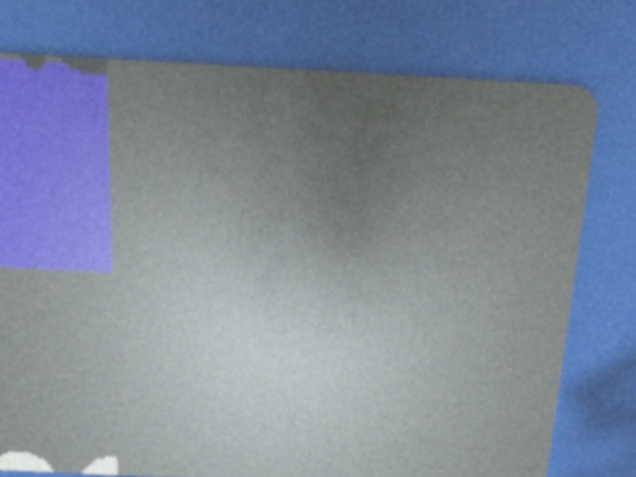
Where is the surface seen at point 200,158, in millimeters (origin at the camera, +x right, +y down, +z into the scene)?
(-14, -9, 114)

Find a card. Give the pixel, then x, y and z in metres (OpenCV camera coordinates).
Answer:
(221, 266), at (-0.012, 0.003, 0.118)

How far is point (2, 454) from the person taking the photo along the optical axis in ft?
0.414

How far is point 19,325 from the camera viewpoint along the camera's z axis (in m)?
0.121

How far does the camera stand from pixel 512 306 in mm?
118

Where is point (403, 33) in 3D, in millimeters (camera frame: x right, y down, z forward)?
(10, -23, 110)

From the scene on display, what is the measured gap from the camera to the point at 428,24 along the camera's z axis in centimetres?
11.0

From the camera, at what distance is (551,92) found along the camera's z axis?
0.363 ft

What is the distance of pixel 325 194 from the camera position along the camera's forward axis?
11.5cm

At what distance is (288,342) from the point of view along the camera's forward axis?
0.395ft

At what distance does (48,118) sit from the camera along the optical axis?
0.113 meters
